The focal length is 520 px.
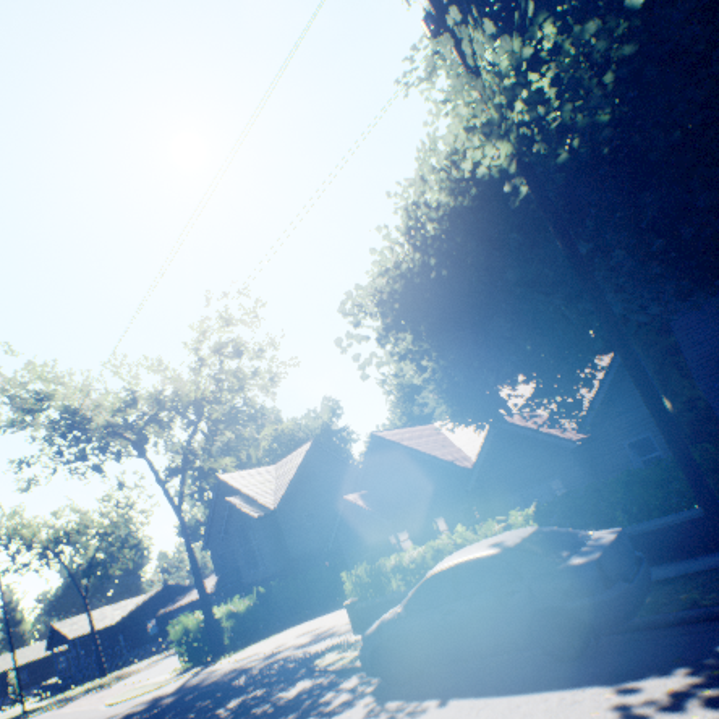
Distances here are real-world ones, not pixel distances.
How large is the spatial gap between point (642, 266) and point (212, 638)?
77.4ft

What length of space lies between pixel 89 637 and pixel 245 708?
64.7 metres

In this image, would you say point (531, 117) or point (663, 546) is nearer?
point (531, 117)

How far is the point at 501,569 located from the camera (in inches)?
282

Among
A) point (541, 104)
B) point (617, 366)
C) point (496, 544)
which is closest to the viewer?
point (541, 104)

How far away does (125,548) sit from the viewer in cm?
4660

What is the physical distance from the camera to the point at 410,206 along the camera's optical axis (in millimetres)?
12553

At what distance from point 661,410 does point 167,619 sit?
2415 inches

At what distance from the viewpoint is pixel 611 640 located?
665 cm

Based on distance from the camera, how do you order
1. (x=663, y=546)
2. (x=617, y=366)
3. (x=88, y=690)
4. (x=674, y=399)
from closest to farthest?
(x=663, y=546), (x=674, y=399), (x=617, y=366), (x=88, y=690)

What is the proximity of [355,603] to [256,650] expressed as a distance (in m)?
8.36

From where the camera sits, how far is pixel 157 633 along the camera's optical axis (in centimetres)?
5328

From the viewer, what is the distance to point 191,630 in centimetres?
2326

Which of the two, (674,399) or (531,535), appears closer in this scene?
(531,535)

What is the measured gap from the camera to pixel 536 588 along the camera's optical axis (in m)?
6.70

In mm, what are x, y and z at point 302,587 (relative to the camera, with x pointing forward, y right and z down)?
(28296, -3313, 13135)

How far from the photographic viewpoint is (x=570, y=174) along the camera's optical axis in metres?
9.16

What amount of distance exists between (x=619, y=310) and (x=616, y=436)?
483 inches

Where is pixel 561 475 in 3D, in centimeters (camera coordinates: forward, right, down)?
(1982, 774, 454)

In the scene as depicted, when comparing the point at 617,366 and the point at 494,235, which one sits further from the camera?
the point at 617,366

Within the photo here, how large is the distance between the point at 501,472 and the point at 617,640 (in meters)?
15.2

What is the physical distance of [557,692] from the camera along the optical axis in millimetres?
5546

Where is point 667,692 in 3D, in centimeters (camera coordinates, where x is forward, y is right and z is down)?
(466, 292, 316)
